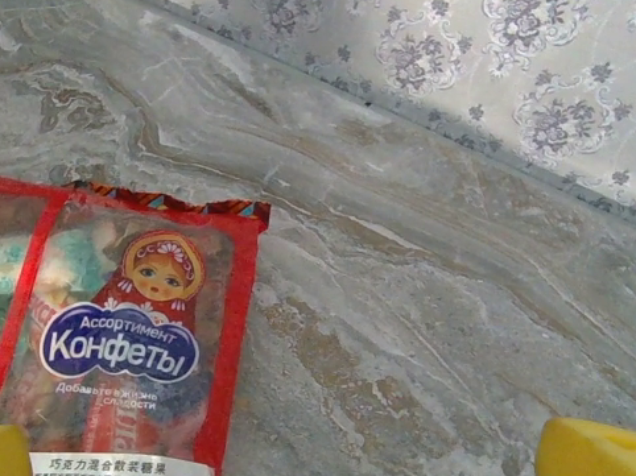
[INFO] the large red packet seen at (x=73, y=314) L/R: Left
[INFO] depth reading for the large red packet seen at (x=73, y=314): 22.8 cm
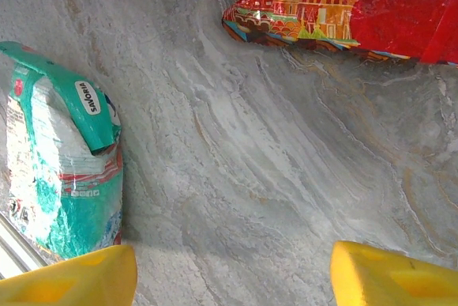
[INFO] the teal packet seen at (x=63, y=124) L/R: Left
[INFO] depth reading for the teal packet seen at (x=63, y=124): 17.4 cm
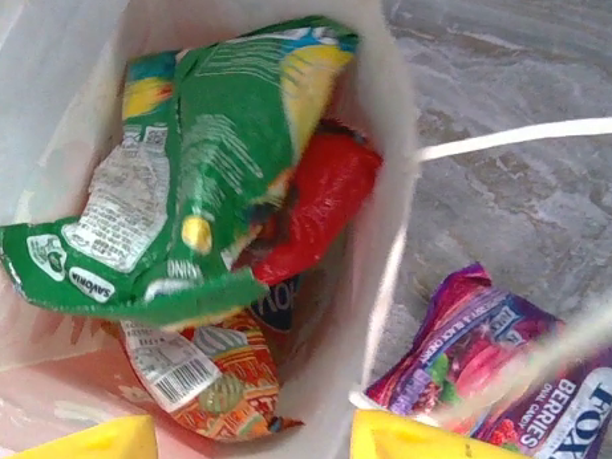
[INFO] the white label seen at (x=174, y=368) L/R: Left
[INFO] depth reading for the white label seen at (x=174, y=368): 22.3 cm
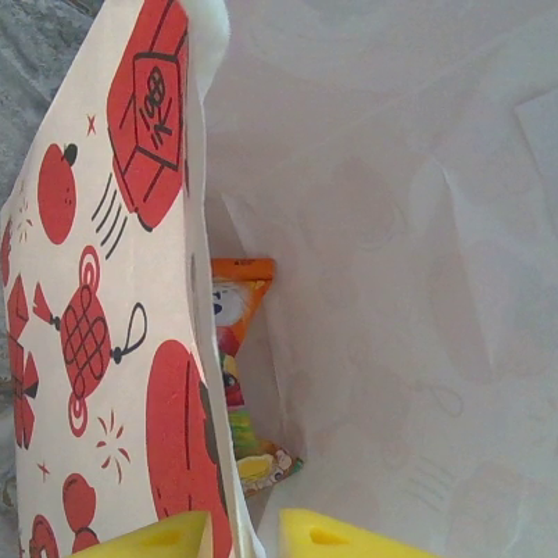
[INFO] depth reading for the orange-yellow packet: 28.8 cm
